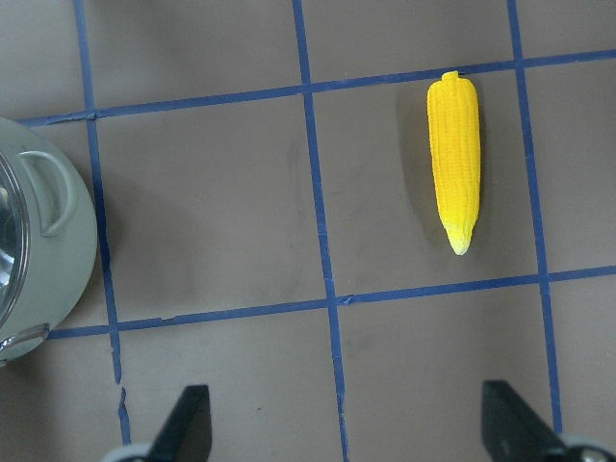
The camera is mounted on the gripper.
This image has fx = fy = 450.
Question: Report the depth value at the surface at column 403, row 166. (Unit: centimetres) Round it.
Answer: 49 centimetres

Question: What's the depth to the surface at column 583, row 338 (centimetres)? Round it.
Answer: 50 centimetres

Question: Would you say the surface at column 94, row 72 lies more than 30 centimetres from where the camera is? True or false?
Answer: True

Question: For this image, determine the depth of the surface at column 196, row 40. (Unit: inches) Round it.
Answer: 19 inches

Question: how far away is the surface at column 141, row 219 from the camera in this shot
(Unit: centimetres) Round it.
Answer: 49 centimetres

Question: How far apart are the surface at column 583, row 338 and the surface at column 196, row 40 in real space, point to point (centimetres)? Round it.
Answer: 54 centimetres

